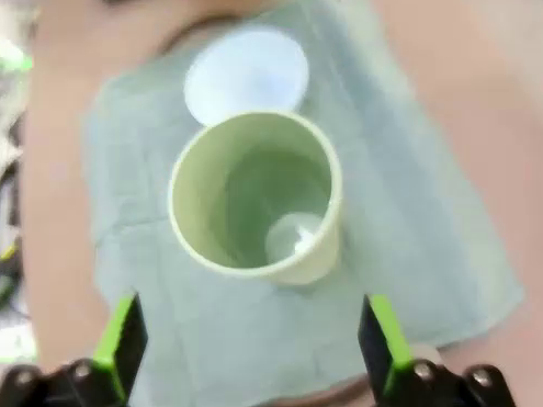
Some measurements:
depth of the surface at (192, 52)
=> 0.422 m
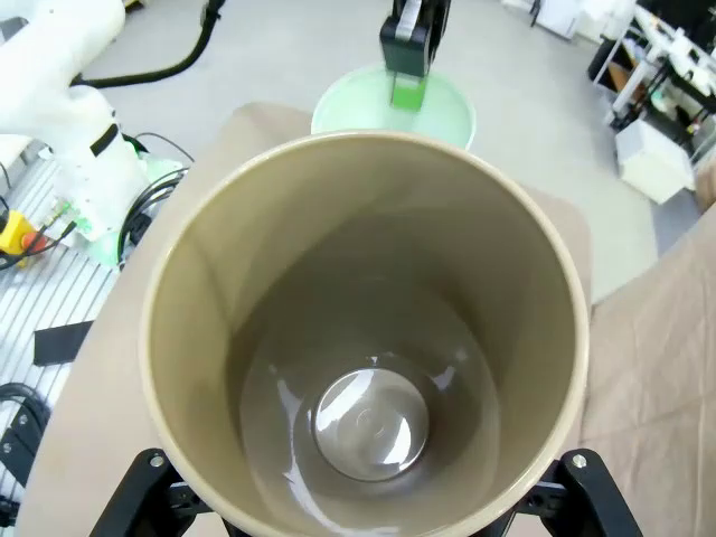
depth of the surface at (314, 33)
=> 2.224 m
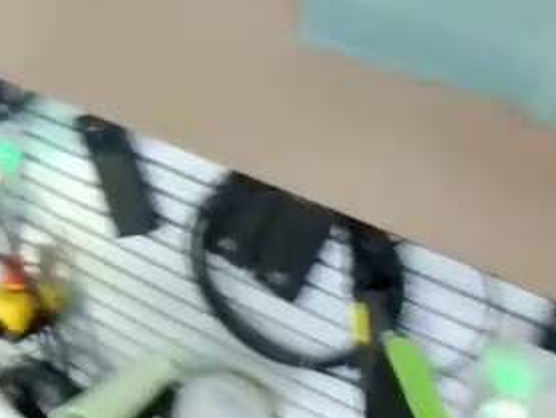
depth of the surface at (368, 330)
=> 0.693 m
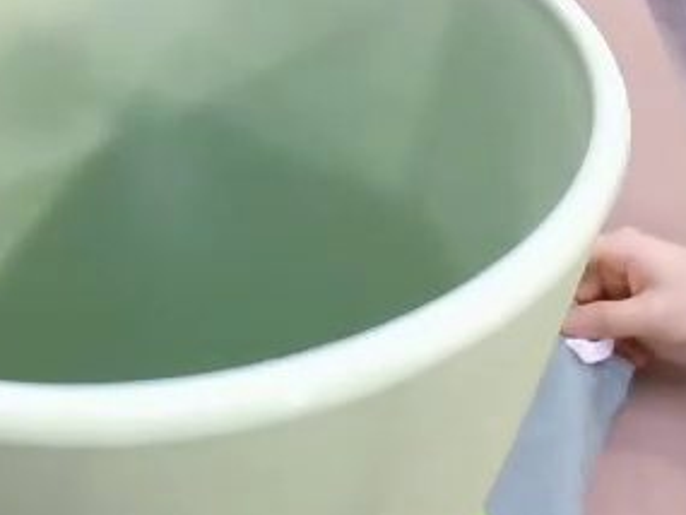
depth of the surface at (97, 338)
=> 0.133 m
